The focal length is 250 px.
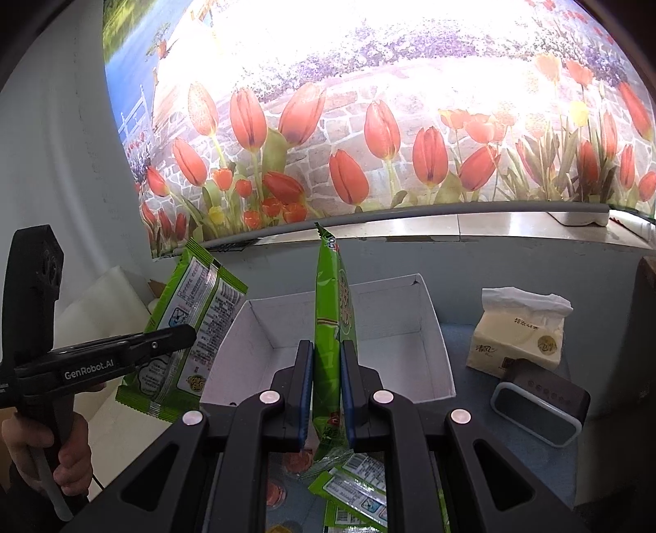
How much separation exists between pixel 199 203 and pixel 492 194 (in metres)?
0.628

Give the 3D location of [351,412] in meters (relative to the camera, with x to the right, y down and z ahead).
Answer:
(0.009, 0.041, 0.073)

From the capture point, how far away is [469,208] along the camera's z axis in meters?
0.357

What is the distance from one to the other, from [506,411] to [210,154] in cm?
68.6

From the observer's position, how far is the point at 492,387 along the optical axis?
273mm

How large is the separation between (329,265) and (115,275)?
4.144 feet

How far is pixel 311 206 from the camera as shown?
1.510ft

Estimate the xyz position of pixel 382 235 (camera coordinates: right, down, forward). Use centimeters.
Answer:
(11.2, -9.0, 46.5)

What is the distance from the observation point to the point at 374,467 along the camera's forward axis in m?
0.212

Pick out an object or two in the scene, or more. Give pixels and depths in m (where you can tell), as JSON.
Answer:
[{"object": "dark speaker", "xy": [541, 402]}, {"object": "tissue pack", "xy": [521, 328], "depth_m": 0.246}, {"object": "box", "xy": [394, 328], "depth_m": 0.399}]

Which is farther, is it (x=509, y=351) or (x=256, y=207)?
(x=256, y=207)

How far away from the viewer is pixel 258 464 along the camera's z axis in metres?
0.052

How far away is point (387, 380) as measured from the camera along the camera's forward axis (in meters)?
0.339

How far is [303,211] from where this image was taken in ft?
1.548

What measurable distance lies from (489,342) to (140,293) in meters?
1.482

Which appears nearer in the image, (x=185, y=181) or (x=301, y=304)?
(x=301, y=304)

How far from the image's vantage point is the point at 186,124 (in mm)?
417
